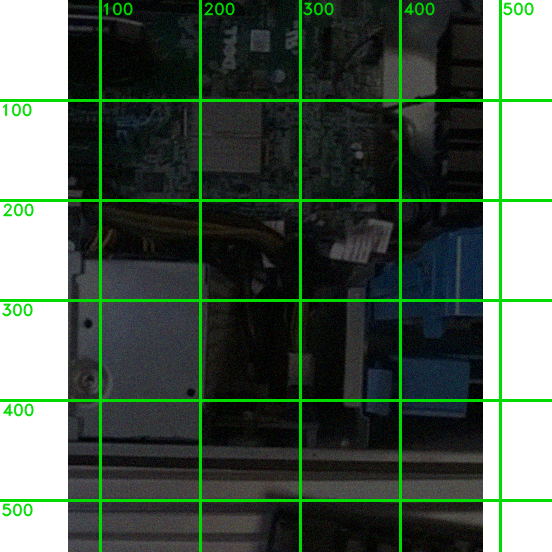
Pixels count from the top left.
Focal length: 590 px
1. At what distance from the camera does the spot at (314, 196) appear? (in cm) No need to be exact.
approx. 36 cm
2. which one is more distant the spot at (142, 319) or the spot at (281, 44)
the spot at (281, 44)
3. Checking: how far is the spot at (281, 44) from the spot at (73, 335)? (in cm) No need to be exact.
approx. 24 cm
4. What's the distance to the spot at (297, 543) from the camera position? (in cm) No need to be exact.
approx. 34 cm
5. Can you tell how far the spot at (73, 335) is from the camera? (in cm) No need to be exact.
approx. 21 cm
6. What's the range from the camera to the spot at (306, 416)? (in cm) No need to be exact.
approx. 23 cm
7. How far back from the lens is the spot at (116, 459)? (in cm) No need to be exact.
approx. 20 cm
